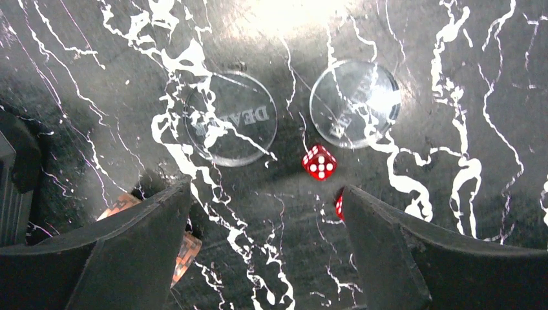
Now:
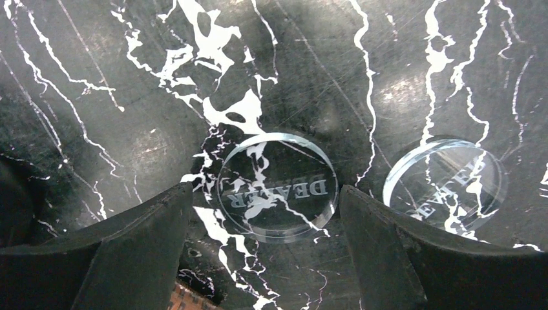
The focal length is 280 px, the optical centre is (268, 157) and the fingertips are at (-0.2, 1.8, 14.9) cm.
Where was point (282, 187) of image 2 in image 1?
[233, 115]
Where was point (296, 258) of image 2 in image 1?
[254, 184]
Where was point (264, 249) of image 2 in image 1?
[226, 178]
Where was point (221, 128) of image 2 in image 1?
[177, 73]
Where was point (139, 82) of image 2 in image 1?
[114, 44]
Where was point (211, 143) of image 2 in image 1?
[171, 86]
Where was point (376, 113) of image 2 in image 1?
[288, 46]
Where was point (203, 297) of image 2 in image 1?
[187, 236]
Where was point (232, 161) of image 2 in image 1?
[188, 98]
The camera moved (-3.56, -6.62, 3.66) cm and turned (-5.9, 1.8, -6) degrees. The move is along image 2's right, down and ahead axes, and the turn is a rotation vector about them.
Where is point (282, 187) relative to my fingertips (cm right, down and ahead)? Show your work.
Match in image 1: (233, 115)
Lens distortion: small
With the camera's turn undone = (233, 115) rotated by (5.9, -1.8, 6) degrees = (229, 81)
Parallax in y = 81 - 187 = -106 px
Pixels from centre = 81 - 157 = -76 px
Depth = (focal length * move down - pixels from centre * move ahead) / parallax = (280 * (-6.62) - (-76) * 3.66) / (-106) = (-1853.6 - (-278.16)) / (-106) = -1575.44 / (-106) = 14.9 cm
Right of the camera = (x - centre x) * depth / focal length = (282 - 268) * 14.9 / 280 = 0.7 cm
Down from the camera = (y - centre y) * depth / focal length = (187 - 157) * 14.9 / 280 = 1.6 cm
Offset = (right, down, depth) - fingertips = (0.7, 1.6, 14.9) - (-0.2, 1.8, 14.9) = (0.9, -0.2, 0.0) cm
Is that point where the fingertips would close? yes
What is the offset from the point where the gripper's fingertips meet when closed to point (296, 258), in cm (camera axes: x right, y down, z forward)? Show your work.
Match in image 1: (254, 184)
Lens distortion: small
With the camera's turn undone = (254, 184) rotated by (5.9, -1.8, 6) degrees = (244, 153)
Parallax in y = 153 - 258 = -105 px
Pixels from centre = 153 - 157 = -4 px
Depth = (focal length * move down - pixels from centre * move ahead) / parallax = (280 * (-6.62) - (-4) * 3.66) / (-105) = (-1853.6 - (-14.64)) / (-105) = -1838.96 / (-105) = 17.5 cm
Right of the camera = (x - centre x) * depth / focal length = (296 - 268) * 17.5 / 280 = 1.8 cm
Down from the camera = (y - centre y) * depth / focal length = (258 - 157) * 17.5 / 280 = 6.3 cm
Offset = (right, down, depth) - fingertips = (1.8, 6.3, 17.5) - (-0.2, 1.8, 14.9) = (2.0, 4.5, 2.6) cm
Is that point where the fingertips would close? no
